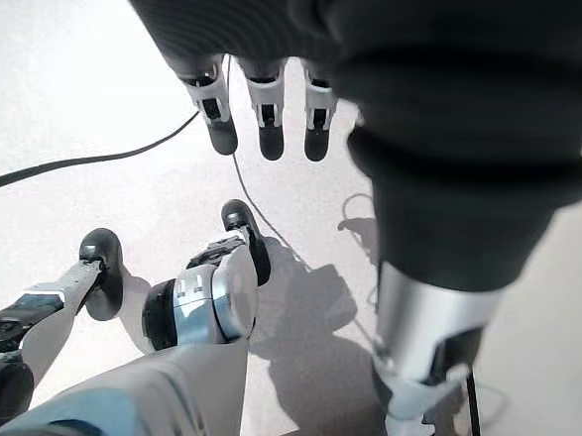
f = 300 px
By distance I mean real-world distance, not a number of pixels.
how far pixel column 295, row 319 from pixel column 14, row 336
Answer: 49.7 centimetres
Please tell me the depth of pixel column 119, row 55 as seen from the camera.
Answer: 61.4 centimetres
is pixel column 207, row 163 closer than 130 centimetres to the camera
Answer: yes
Quick one: depth of pixel column 158, row 228?
Answer: 65.1 centimetres
How far is it from pixel column 262, row 341 over to pixel column 355, row 184?
Answer: 42.0 centimetres
